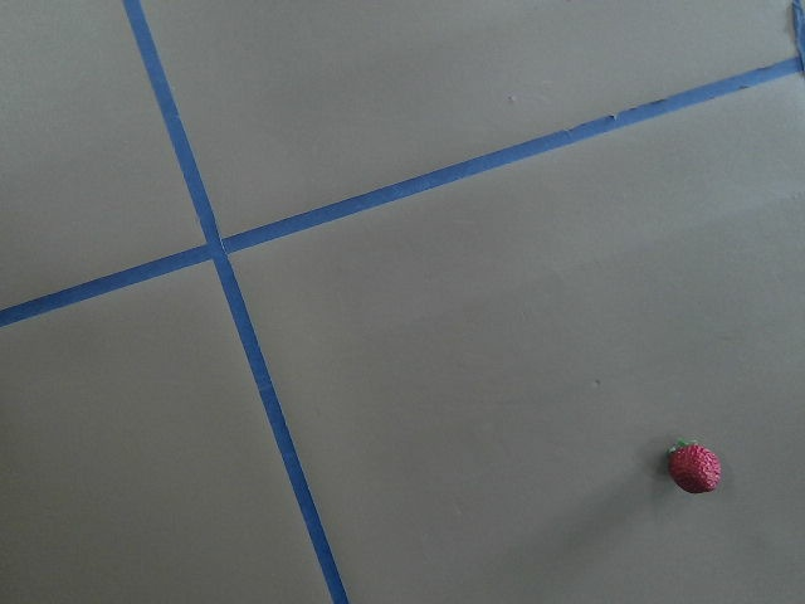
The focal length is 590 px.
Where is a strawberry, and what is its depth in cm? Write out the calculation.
Pixel: (694, 466)
Endpoints: (694, 442), (694, 492)
Size in the image = 492 − 442 = 50 px
Real size ≈ 3.2 cm
Distance from the camera = focal length × real size / size in the image = 590 × 3.2 / 50 = 37.8 cm
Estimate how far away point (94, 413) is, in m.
0.368
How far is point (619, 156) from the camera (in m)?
0.376
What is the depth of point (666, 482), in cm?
39.2
